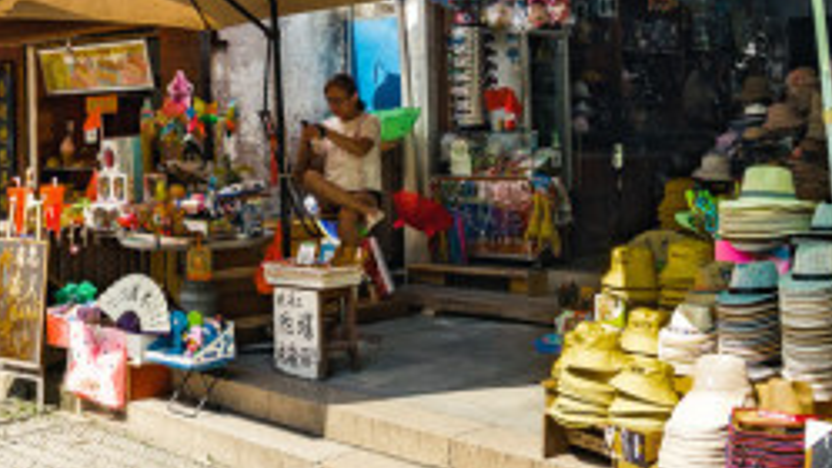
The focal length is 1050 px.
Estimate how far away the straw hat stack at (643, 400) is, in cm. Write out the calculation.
Edge pixels: (643, 358), (643, 431)
Actual size ≈ 32.4 cm
Size in the image = 431 − 358 = 73 px
Depth = focal length × actual size / size in the image = 1050 × 32.4 / 73 = 466.0 cm
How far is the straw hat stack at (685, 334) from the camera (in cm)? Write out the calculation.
Edge pixels: (686, 301), (686, 376)
Actual size ≈ 33.6 cm
Size in the image = 376 − 301 = 75 px
Depth = focal length × actual size / size in the image = 1050 × 33.6 / 75 = 470.4 cm
